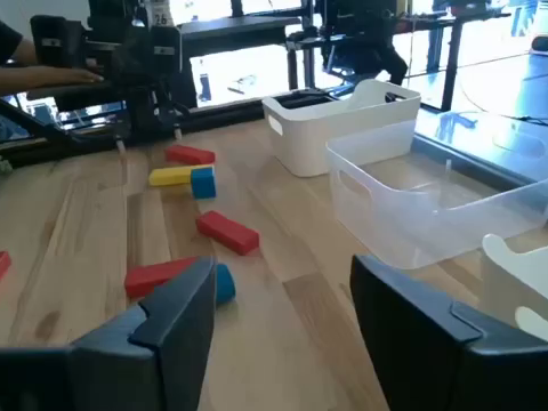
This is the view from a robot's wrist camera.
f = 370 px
Q: In this picture, how far from the camera is the spot at x=242, y=308?
a) 30.2 cm
b) 44.6 cm
A: a
Q: farther from camera: the spot at x=273, y=362 or the spot at x=33, y=301?
a) the spot at x=273, y=362
b) the spot at x=33, y=301
A: b
Q: the spot at x=412, y=320 vs the spot at x=235, y=151, which is further away
a) the spot at x=412, y=320
b) the spot at x=235, y=151
A: b
Q: What distance is there between the spot at x=433, y=54 and the spot at x=235, y=151?
a) 1492.5 cm
b) 728.9 cm
c) 173.8 cm
d) 356.0 cm
A: d
Q: I want the one farther from the camera, the spot at x=531, y=384 or the spot at x=433, y=54.
a) the spot at x=531, y=384
b) the spot at x=433, y=54
A: b
Q: Estimate the true distance between the spot at x=33, y=301 and the spot at x=273, y=362.
a) 6.7 cm
b) 15.4 cm
c) 23.3 cm
d) 10.1 cm
A: c
